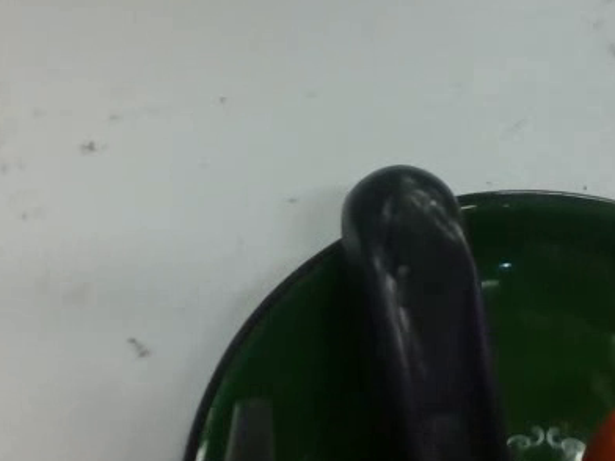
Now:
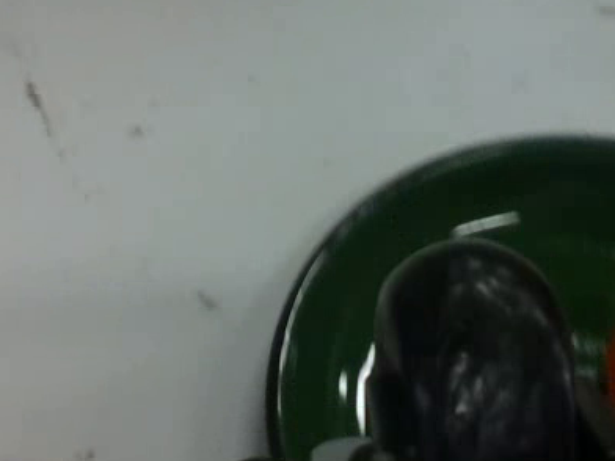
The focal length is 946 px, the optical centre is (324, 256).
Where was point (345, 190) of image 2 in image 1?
[309, 233]
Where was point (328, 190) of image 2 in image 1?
[290, 231]
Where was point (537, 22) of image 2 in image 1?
[542, 59]
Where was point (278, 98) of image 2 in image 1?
[246, 121]
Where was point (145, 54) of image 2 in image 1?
[106, 59]
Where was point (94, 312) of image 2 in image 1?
[11, 351]
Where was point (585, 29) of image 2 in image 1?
[595, 71]
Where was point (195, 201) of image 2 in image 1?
[140, 231]
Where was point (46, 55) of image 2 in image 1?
out of view
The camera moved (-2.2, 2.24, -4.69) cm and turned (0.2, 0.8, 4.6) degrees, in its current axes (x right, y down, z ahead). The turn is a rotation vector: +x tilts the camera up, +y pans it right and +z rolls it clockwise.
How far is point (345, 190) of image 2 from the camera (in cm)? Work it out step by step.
Same point in image 1: (309, 233)
Lens distortion: small
Corrected for the turn = (309, 233) rotated by (-0.2, -0.8, -4.6) degrees = (294, 238)
Shift in x = 294 - 345 = -51 px
Pixels from centre = 294 - 324 = -30 px
Depth = (focal length × move right - pixels from centre × move ahead) / shift = (946 × (-2.2) - (-30) × (-4.69)) / (-51) = (-2081.2 - 140.7) / (-51) = -2221.9 / (-51) = 43.6 cm
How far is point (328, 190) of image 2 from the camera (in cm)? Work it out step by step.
Same point in image 1: (290, 231)
Lens distortion: small
Corrected for the turn = (290, 231) rotated by (-0.2, -0.8, -4.6) degrees = (275, 238)
Shift in x = 275 - 328 = -53 px
Pixels from centre = 275 - 324 = -49 px
Depth = (focal length × move right - pixels from centre × move ahead) / shift = (946 × (-2.2) - (-49) × (-4.69)) / (-53) = (-2081.2 - 229.81) / (-53) = -2311.01 / (-53) = 43.6 cm
